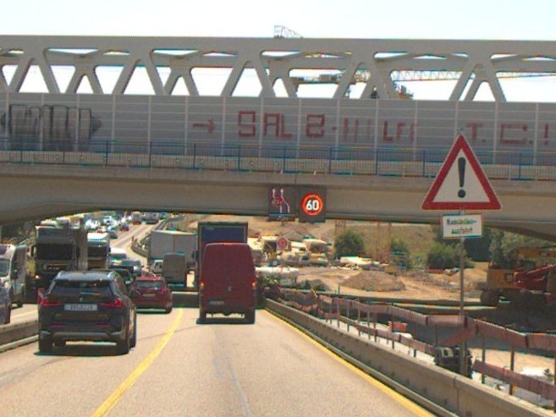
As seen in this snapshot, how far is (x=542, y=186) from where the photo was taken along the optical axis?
2606 inches

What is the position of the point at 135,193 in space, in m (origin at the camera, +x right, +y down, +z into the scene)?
(-7.43, -0.74, 71.48)

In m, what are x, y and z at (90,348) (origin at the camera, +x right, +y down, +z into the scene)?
(-4.04, 2.88, 29.27)

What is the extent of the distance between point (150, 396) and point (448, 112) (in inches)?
2522

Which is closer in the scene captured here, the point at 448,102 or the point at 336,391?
the point at 336,391

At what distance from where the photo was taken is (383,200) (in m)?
69.2

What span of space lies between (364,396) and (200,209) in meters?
52.6

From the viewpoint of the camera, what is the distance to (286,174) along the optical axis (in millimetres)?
68545

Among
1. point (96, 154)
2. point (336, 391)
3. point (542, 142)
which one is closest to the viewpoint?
point (336, 391)

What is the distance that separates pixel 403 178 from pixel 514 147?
1439 cm

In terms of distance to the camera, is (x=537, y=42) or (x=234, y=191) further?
(x=537, y=42)

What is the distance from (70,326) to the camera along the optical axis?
2647 cm

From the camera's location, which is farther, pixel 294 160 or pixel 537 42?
pixel 537 42

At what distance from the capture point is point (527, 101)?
79.5m

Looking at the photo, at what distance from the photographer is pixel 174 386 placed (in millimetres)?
19261

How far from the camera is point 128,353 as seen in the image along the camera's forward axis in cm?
2741

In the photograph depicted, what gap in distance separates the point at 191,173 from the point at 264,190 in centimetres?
385

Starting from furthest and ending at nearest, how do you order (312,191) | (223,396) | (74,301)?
(312,191)
(74,301)
(223,396)

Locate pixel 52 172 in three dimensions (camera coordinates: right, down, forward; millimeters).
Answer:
(-11672, -1776, 70796)

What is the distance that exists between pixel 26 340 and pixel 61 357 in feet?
15.4

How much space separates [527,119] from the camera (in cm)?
7944

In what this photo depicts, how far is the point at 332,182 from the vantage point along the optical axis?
2678 inches

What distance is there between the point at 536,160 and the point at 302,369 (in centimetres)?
5776
